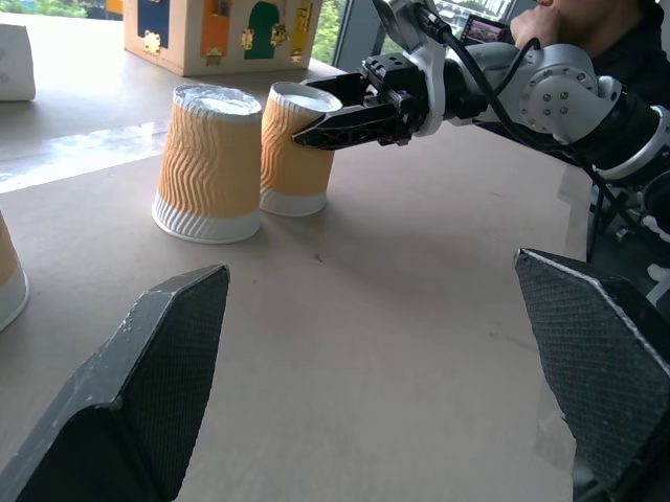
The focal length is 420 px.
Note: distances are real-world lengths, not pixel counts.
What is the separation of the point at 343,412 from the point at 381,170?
0.309 meters

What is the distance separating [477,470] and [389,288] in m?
0.124

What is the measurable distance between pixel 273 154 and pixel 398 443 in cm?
20.6

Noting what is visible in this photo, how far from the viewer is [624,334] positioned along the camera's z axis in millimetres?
64

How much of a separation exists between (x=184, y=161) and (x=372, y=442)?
0.604 feet

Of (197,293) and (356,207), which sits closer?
(197,293)

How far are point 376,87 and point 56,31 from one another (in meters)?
0.515

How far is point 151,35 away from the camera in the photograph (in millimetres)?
536

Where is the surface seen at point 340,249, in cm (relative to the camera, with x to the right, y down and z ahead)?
(0.3, -0.3, 30.3)

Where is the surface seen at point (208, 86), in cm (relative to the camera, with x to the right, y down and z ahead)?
(-8.2, -10.7, 26.2)

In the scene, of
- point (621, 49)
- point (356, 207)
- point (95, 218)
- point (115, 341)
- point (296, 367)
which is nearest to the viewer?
point (115, 341)

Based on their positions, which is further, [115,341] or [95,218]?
[95,218]

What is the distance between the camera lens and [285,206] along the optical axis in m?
0.315

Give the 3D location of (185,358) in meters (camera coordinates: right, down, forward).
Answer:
(-0.027, 0.019, 0.074)

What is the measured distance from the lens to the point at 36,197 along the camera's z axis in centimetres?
25.9

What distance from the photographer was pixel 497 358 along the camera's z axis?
250 mm

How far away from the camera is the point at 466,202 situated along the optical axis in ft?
1.447

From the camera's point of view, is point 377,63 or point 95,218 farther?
point 377,63

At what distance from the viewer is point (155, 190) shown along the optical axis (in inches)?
11.95

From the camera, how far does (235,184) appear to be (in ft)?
0.840

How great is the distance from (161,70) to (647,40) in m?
0.914

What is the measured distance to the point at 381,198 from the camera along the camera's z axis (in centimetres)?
39.5

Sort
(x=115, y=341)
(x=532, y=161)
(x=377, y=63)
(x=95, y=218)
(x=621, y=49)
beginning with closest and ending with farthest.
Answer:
(x=115, y=341) → (x=95, y=218) → (x=377, y=63) → (x=532, y=161) → (x=621, y=49)
